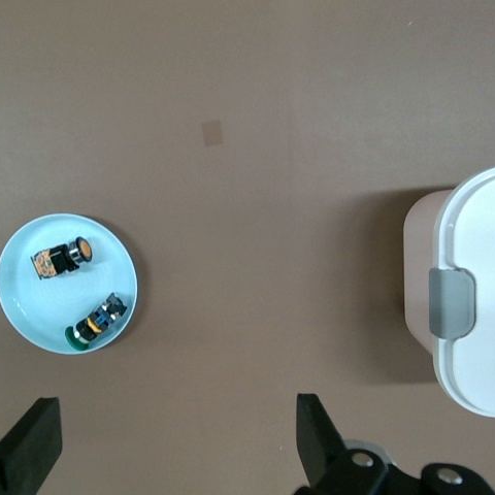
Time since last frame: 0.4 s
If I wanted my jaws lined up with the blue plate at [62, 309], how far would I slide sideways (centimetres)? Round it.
18 centimeters to the left

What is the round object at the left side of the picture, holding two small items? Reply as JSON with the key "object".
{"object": "plate"}

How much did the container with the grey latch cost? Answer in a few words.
Can't tell from the photo.

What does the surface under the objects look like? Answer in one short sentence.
It is a smooth, plain brownish-beige surface.

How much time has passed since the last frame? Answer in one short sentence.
0.4 s have passed since the last frame.

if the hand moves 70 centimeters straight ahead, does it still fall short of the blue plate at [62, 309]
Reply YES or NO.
NO

